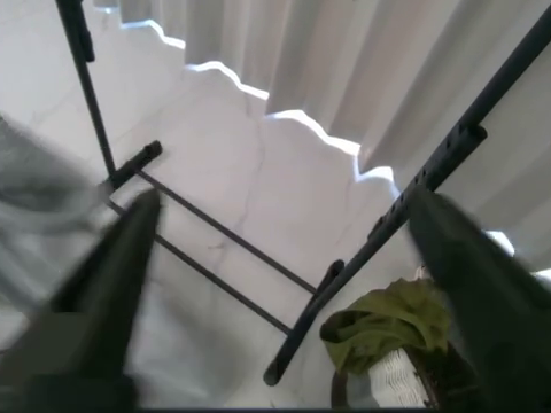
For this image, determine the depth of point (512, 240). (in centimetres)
Around 126.6 centimetres.
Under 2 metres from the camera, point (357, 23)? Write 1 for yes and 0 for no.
1
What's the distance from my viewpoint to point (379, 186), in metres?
Roughly 1.361 metres.
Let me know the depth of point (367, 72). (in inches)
I'd say 45.9 inches.
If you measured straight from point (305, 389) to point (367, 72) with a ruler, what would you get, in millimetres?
They're about 935 millimetres apart.
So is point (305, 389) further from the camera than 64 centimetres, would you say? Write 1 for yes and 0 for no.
1
